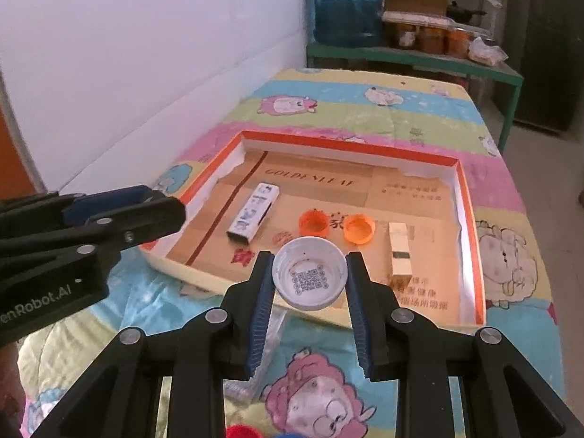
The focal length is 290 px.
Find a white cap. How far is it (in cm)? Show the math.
Location: (309, 279)
Edges: (309, 236), (309, 311)
Apparent size = 311 - 236 = 75 px
Physical size ≈ 3.1 cm
Depth = focal length × physical size / apparent size = 290 × 3.1 / 75 = 12.0 cm
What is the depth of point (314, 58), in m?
1.01
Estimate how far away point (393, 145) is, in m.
0.42
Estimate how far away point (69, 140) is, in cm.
23.6
